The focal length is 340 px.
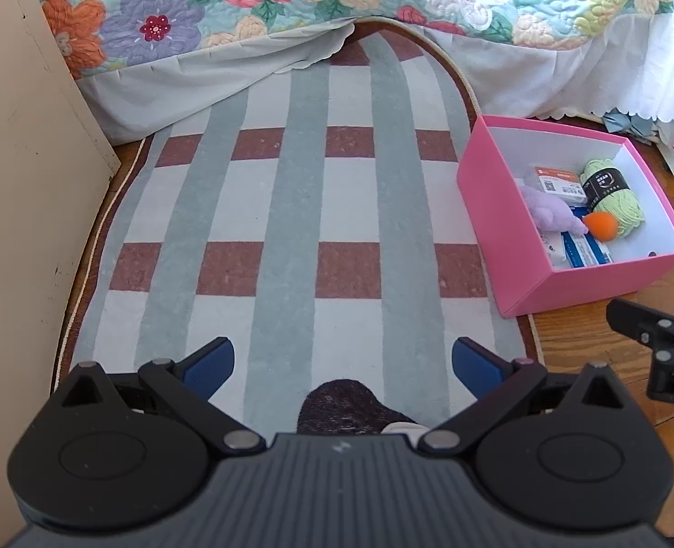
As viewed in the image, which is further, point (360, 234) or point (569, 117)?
point (569, 117)

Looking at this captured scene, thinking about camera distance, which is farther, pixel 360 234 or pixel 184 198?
pixel 184 198

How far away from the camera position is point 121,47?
34.9 cm

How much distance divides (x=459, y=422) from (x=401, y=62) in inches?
21.87

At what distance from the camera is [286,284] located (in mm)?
361

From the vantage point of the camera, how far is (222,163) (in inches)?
17.64

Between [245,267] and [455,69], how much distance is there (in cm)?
40.3

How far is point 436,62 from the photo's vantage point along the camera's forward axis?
16.79 inches

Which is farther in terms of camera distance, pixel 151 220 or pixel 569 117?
pixel 569 117

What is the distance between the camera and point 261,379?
1.037 ft

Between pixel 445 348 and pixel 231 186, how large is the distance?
32.9 centimetres

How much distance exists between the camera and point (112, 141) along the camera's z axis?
1.535ft

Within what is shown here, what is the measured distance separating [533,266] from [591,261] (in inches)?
6.41

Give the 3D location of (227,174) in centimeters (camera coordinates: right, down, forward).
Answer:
(-15.0, -13.6, 43.7)

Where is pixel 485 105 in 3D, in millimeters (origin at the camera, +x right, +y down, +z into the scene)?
(244, -275, 475)

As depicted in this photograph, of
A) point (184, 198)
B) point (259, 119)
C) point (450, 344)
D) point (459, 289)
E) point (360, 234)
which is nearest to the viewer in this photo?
point (450, 344)

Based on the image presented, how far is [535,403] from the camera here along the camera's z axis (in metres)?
0.081

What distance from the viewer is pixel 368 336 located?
0.335m

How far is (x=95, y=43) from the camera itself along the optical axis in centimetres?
31.7

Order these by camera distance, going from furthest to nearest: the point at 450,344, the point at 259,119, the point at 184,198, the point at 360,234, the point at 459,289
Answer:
the point at 259,119, the point at 184,198, the point at 360,234, the point at 459,289, the point at 450,344

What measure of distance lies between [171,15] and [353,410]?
1.896 feet

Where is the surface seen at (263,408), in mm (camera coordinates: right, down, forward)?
(-70, 129, 303)

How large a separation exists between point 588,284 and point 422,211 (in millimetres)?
214
